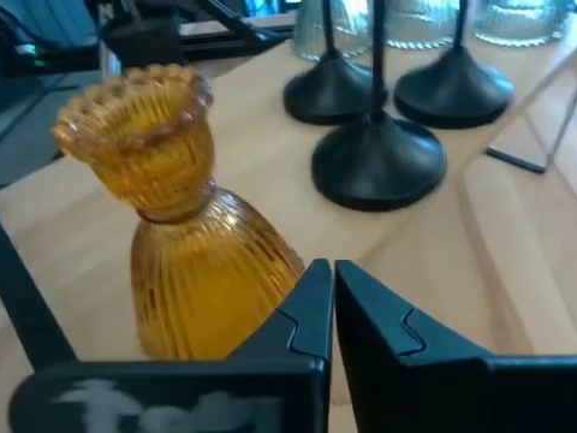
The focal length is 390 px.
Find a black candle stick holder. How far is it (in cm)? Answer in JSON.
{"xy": [454, 92], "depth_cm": 21.9}
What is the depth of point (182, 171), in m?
0.102
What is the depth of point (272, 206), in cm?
19.4
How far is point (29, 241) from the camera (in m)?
0.198
